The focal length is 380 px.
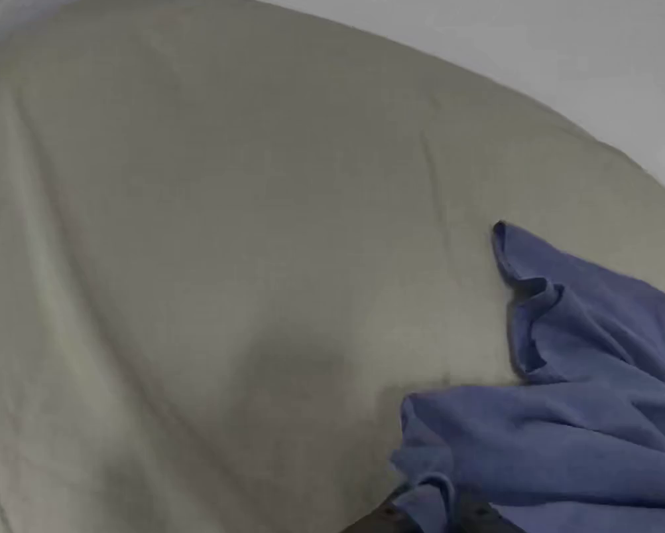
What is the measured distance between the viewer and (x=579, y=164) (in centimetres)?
47.1

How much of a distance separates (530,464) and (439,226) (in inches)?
6.56

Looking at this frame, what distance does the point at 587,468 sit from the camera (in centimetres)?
13.1

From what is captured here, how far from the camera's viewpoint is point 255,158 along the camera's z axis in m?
0.261

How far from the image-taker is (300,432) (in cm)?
14.1

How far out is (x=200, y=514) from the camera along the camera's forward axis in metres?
0.112

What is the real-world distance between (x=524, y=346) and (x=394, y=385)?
85mm

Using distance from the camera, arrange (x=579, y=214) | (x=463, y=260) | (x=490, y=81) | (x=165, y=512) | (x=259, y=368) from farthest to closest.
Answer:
1. (x=490, y=81)
2. (x=579, y=214)
3. (x=463, y=260)
4. (x=259, y=368)
5. (x=165, y=512)

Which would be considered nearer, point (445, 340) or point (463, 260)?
point (445, 340)

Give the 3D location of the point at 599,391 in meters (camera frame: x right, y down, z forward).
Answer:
(0.141, 0.065, 0.157)

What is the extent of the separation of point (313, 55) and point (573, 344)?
1.535 feet

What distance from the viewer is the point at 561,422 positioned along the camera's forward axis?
0.148 m

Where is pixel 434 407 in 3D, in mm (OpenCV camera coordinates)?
(43, 61, 150)

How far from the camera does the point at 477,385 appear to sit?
0.157m

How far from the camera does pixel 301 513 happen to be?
0.389 feet

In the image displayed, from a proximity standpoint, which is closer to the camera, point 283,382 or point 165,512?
point 165,512

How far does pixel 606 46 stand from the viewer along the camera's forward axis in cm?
60.2

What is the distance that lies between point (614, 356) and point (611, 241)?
0.684 ft

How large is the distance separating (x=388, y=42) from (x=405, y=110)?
0.393 metres

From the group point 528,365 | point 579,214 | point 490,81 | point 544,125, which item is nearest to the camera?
point 528,365

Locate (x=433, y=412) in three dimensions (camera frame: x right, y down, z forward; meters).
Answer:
(0.042, 0.063, 0.149)

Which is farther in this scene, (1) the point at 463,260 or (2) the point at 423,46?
(2) the point at 423,46

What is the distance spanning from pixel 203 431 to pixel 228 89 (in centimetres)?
30.8
